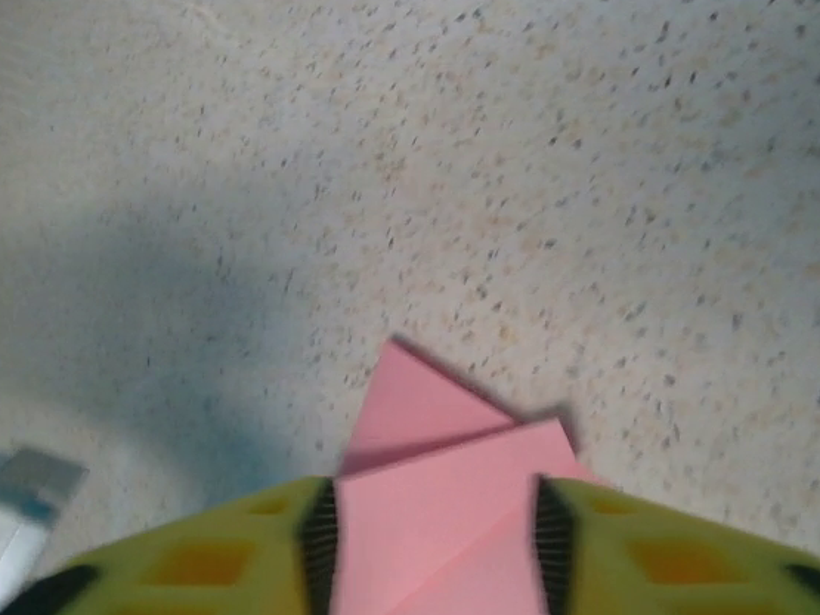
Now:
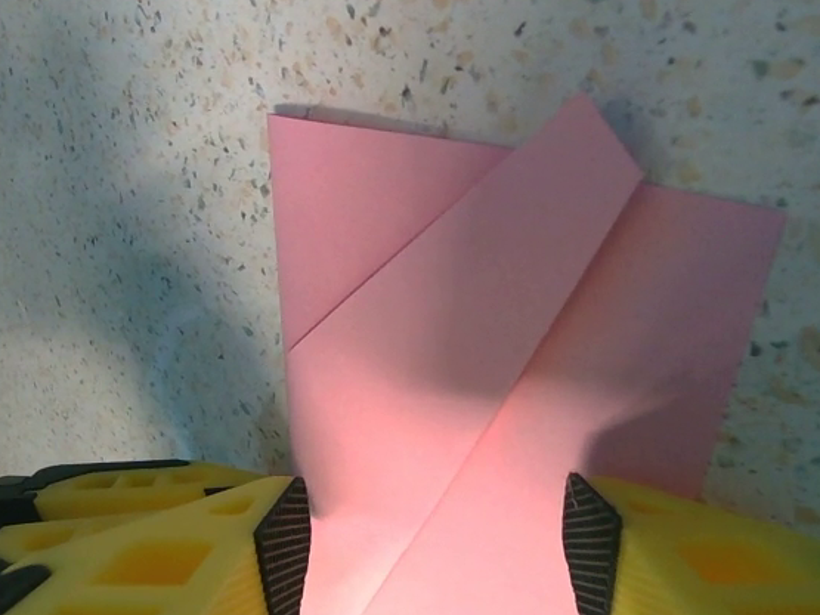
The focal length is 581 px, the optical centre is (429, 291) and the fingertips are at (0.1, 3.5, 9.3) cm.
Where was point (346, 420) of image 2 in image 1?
[374, 521]
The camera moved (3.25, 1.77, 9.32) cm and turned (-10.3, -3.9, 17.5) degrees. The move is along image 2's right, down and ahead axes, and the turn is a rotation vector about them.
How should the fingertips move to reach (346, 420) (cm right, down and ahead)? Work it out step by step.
Same point in image 1: (374, 521)
Lens distortion: small
Corrected for the turn = (374, 521) rotated by (10.3, 3.9, -17.5) degrees = (468, 408)
Parallax in x = 468 - 346 = 122 px
Pixels from centre = 468 - 429 = 39 px
Depth = (focal length · move right - pixels from centre · move ahead) / parallax = (581 · 3.25 - 39 · 9.32) / 122 = (1888.25 - 363.48) / 122 = 1524.77 / 122 = 12.5 cm
Right of the camera = (x - centre x) · depth / focal length = (346 - 429) · 12.5 / 581 = -1.8 cm
Down from the camera = (y - centre y) · depth / focal length = (420 - 291) · 12.5 / 581 = 2.8 cm
From the fingertips = (right, down, depth) - fingertips = (-1.8, 2.8, 12.5) - (0.1, 3.5, 9.3) = (-1.9, -0.7, 3.2) cm
Is that point where the fingertips would close? no
